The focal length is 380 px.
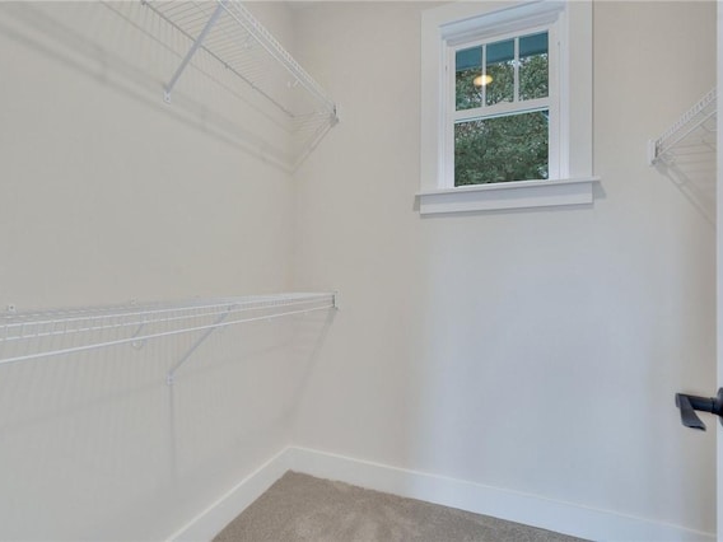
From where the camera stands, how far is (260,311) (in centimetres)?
177

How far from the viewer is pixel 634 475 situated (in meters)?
1.46

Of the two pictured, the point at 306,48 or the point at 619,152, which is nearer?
the point at 619,152

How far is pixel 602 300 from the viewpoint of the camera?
1497 millimetres

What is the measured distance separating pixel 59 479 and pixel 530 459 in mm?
1623

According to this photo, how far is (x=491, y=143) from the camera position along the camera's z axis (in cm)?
174

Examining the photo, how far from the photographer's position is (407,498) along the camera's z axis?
5.76 ft

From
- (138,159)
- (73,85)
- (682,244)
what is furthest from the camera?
(682,244)

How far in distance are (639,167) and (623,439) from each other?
103 centimetres

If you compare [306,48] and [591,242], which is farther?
[306,48]

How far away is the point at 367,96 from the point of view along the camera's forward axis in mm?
1863

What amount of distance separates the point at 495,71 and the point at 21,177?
1780 millimetres

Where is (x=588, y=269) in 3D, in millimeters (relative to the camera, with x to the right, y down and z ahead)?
(888, -7, 1516)

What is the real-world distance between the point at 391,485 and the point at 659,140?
1787mm

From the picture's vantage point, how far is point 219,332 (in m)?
1.51

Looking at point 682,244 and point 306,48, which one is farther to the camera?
point 306,48

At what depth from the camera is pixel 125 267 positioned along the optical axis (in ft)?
3.70

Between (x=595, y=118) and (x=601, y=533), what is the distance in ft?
5.25

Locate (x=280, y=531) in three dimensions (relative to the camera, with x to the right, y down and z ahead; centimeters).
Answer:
(-32, 103, 150)

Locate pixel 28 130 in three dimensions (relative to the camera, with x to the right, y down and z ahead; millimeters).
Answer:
(-801, -338, 902)

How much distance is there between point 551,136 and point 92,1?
1665 mm

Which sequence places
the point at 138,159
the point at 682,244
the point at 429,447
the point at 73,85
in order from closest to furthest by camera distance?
the point at 73,85
the point at 138,159
the point at 682,244
the point at 429,447

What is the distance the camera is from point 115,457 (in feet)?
3.64
